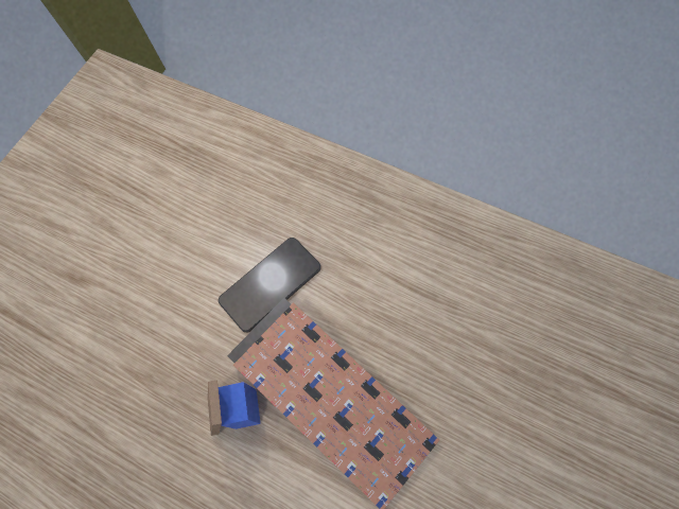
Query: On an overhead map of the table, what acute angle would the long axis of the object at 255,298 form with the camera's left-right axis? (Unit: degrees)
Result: 42
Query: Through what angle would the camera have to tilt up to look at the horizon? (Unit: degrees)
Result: 67
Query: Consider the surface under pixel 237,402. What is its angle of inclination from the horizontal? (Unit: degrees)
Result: 0
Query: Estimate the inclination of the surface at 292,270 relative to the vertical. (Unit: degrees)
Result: 90
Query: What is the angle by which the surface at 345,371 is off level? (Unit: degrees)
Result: 11
